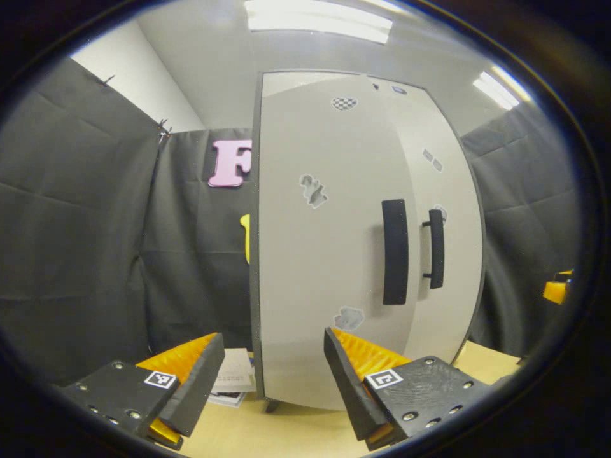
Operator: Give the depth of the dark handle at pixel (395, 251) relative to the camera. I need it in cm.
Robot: 25 cm
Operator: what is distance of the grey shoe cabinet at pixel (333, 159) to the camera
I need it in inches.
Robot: 13 in
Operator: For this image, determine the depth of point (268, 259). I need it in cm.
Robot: 32 cm
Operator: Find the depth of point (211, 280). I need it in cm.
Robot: 89 cm
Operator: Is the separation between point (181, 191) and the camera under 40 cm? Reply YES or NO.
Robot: NO
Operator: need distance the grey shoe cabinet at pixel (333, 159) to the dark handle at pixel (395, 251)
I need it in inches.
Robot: 8 in
